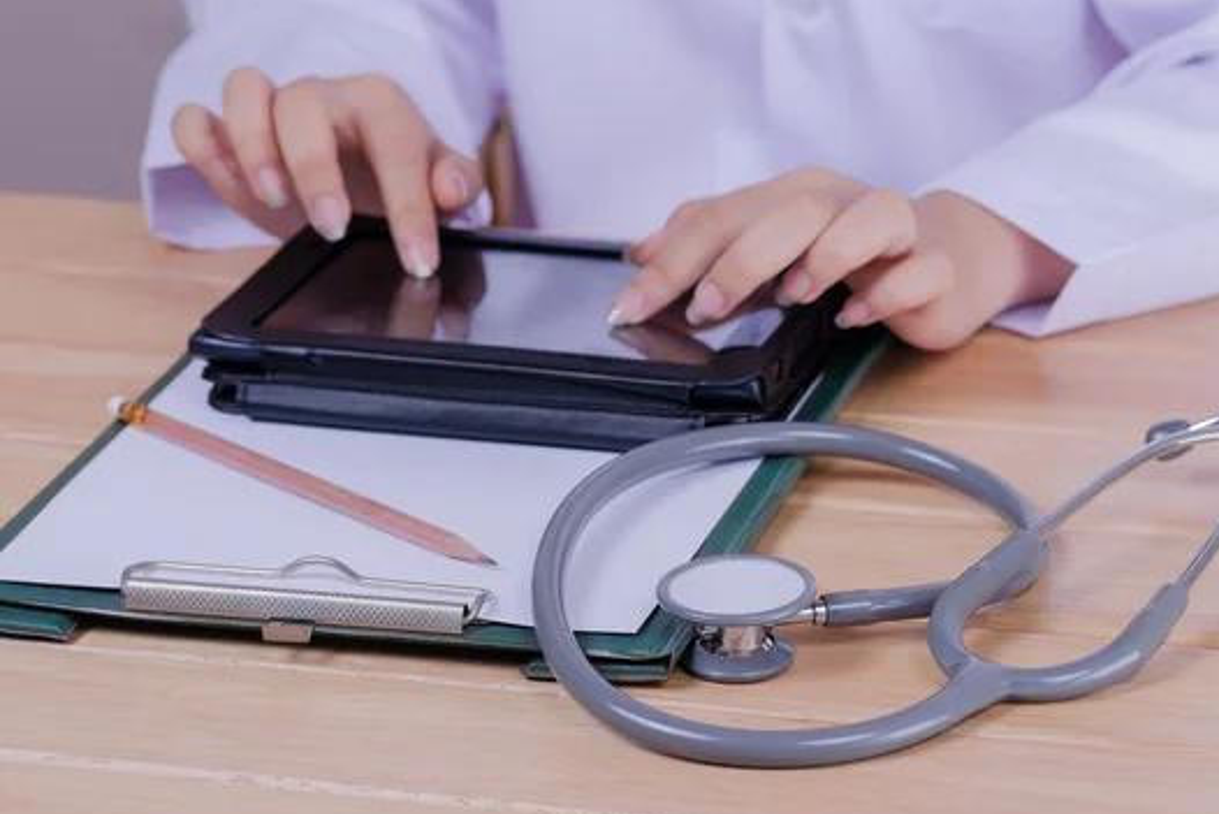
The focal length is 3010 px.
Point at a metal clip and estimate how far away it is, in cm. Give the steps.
Pixel: (297, 599)
Opposite edges: (121, 585), (478, 608)
Span in pixels = sqrt((478 - 121)^2 + (608 - 585)^2) = 358 px
True span: about 10.7 cm
Distance from the camera = focal length * true span / span in pixels = 3010 * 10.7 / 358 = 90.0 cm
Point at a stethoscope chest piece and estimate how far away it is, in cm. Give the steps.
Pixel: (738, 613)
Opposite edges: (666, 611), (809, 613)
Span in pixels = sqrt((809 - 666)^2 + (613 - 611)^2) = 143 px
True span: about 4.3 cm
Distance from the camera = focal length * true span / span in pixels = 3010 * 4.3 / 143 = 90.5 cm
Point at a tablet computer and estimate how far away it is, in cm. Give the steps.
Pixel: (492, 342)
Opposite edges: (200, 328), (821, 365)
Span in pixels = sqrt((821 - 200)^2 + (365 - 328)^2) = 622 px
True span: about 21.8 cm
Distance from the camera = focal length * true span / span in pixels = 3010 * 21.8 / 622 = 105.5 cm
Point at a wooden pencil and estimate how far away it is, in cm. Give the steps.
Pixel: (300, 481)
Opposite edges: (110, 407), (494, 564)
Span in pixels = sqrt((494 - 110)^2 + (564 - 407)^2) = 415 px
True span: about 13.6 cm
Distance from the camera = focal length * true span / span in pixels = 3010 * 13.6 / 415 = 98.6 cm
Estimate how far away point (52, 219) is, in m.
1.293
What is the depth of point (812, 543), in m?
0.970
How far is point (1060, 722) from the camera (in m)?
0.870
